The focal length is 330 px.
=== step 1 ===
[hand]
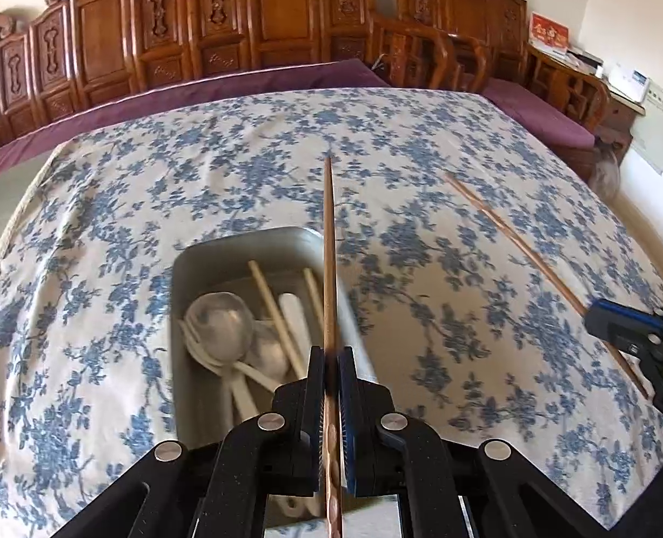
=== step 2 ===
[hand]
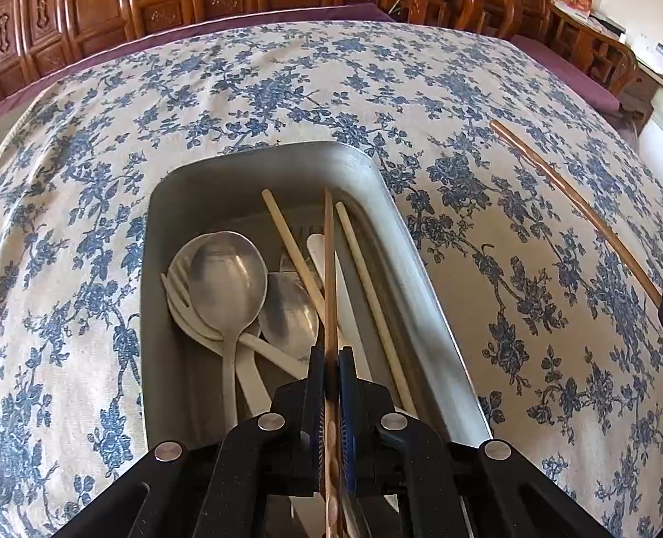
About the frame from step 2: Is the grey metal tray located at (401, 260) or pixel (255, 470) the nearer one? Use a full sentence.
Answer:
From the camera's viewpoint, the closer of the grey metal tray located at (401, 260) and pixel (255, 470) is pixel (255, 470).
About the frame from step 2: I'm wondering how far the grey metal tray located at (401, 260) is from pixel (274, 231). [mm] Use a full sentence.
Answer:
Measured point to point, pixel (274, 231) and the grey metal tray located at (401, 260) are 87mm apart.
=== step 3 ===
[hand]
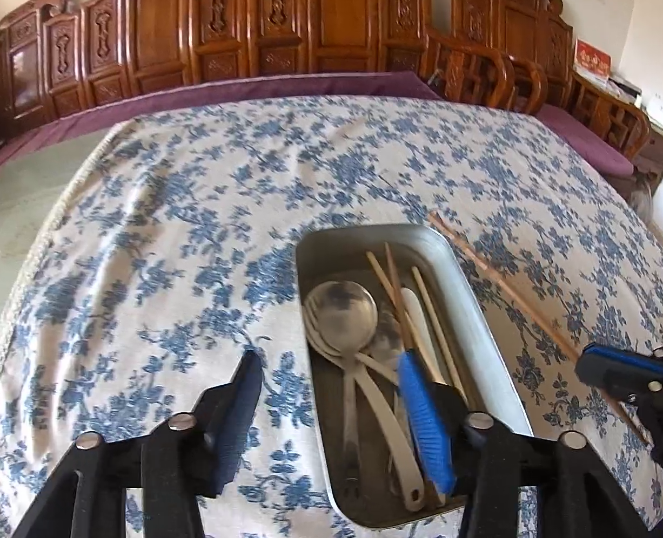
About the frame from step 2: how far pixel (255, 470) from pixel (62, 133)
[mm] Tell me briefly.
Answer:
The estimated distance from pixel (62, 133) to pixel (255, 470) is 429mm.
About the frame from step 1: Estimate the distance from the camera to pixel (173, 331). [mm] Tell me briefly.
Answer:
Measured from the camera, pixel (173, 331) is 205mm away.
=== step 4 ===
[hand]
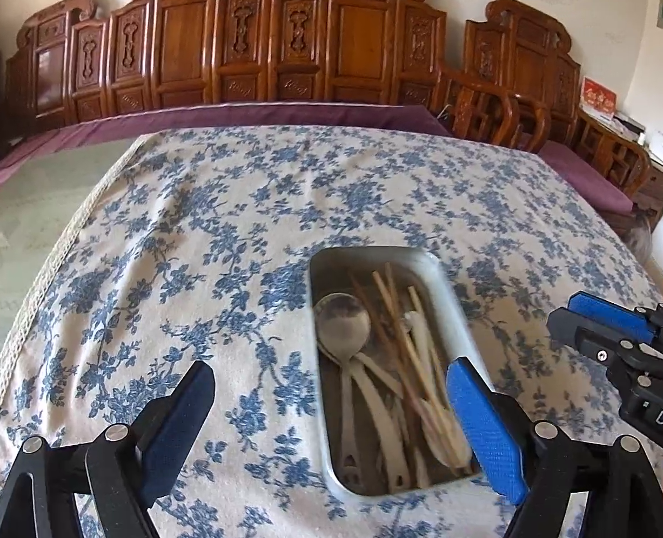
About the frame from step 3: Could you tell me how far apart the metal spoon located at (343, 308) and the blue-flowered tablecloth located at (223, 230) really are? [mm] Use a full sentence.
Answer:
The distance of the metal spoon located at (343, 308) from the blue-flowered tablecloth located at (223, 230) is about 164mm.
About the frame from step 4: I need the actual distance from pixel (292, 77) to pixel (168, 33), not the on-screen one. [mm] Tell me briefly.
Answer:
The distance from pixel (292, 77) to pixel (168, 33) is 562mm.
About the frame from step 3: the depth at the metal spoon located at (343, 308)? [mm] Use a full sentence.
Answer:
In camera coordinates, the metal spoon located at (343, 308) has a depth of 240mm.
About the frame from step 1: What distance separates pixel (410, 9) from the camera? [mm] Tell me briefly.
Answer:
From the lens, pixel (410, 9) is about 1015mm away.
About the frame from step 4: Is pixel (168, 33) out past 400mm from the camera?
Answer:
Yes.
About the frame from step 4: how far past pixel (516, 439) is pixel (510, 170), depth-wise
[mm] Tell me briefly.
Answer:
Pixel (510, 170) sits deeper in the scene than pixel (516, 439), by 557mm.
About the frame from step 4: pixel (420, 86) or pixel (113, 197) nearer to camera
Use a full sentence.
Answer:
Of the two, pixel (420, 86) and pixel (113, 197), the one nearest the camera is pixel (113, 197).
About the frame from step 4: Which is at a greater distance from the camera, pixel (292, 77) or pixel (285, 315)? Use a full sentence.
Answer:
Measured from the camera, the farther of pixel (292, 77) and pixel (285, 315) is pixel (292, 77).
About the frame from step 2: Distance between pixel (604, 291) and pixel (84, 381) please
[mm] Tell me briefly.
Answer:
Between pixel (604, 291) and pixel (84, 381), the distance is 373mm.
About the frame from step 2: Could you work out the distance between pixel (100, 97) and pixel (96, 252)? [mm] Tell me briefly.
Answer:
Pixel (100, 97) and pixel (96, 252) are 294mm apart.
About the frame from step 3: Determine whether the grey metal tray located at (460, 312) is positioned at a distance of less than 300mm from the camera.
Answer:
Yes.
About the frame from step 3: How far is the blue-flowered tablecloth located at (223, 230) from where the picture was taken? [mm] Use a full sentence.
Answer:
The distance from the camera to the blue-flowered tablecloth located at (223, 230) comes out to 329mm.
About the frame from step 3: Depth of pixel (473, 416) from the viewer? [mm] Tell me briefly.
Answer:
Looking through the camera, pixel (473, 416) is about 76mm away.
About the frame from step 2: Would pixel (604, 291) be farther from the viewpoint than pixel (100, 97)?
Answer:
No.
